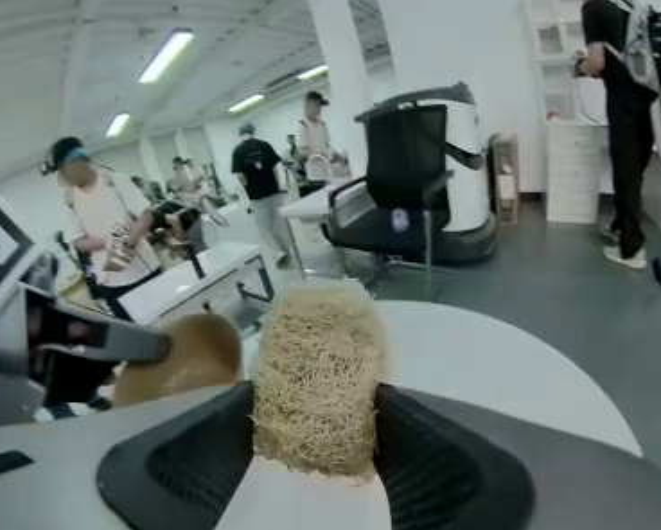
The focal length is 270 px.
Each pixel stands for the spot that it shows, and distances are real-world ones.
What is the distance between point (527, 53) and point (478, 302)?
7.366 feet

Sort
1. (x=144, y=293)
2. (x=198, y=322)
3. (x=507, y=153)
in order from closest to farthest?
1. (x=198, y=322)
2. (x=144, y=293)
3. (x=507, y=153)

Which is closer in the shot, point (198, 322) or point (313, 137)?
point (198, 322)

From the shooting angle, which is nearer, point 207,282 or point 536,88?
point 207,282

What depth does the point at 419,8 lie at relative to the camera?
75.78 inches

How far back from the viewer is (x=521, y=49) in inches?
65.90

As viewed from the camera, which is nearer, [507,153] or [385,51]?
[507,153]

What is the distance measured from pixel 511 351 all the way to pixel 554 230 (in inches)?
83.40

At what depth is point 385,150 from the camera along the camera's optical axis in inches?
56.15

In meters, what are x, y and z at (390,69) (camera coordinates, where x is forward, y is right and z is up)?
(4.234, 1.147, 3.587)

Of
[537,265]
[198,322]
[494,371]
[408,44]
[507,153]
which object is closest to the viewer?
[198,322]

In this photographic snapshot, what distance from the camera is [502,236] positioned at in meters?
1.857

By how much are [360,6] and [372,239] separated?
3.204 meters

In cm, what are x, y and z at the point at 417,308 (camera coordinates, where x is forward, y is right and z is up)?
(37.3, 12.3, -6.1)

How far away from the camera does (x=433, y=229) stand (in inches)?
48.56

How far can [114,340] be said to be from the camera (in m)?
0.166

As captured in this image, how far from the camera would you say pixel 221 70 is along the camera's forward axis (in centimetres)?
353.8

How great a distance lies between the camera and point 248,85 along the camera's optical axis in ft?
15.282

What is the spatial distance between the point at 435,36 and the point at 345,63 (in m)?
1.102

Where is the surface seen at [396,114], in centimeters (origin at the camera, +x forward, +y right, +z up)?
(136.2, 37.3, 83.7)

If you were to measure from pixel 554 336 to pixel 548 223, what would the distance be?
1283 millimetres

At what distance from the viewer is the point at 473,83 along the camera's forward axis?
206.7cm

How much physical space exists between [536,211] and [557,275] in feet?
3.478
